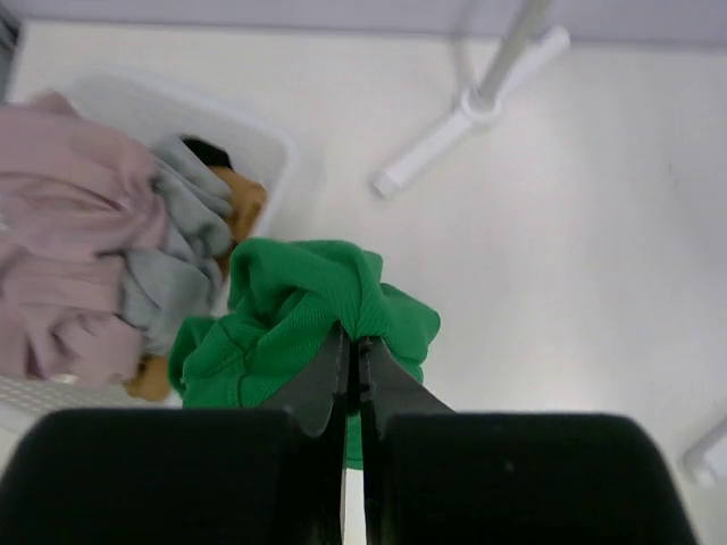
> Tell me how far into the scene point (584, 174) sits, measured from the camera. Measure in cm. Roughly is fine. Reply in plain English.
The camera sees point (584, 174) at a depth of 59 centimeters.
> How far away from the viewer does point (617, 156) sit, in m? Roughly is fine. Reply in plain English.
Seen from the camera, point (617, 156) lies at a depth of 0.60 meters.
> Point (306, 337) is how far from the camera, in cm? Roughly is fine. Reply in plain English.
The range from the camera to point (306, 337) is 14 centimeters.
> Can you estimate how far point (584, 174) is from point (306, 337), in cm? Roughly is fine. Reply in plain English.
From point (306, 337) to point (584, 174) it is 57 centimeters.
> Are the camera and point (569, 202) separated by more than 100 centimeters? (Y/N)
N
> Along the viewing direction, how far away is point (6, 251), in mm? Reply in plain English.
Looking through the camera, point (6, 251) is about 349 millimeters away.
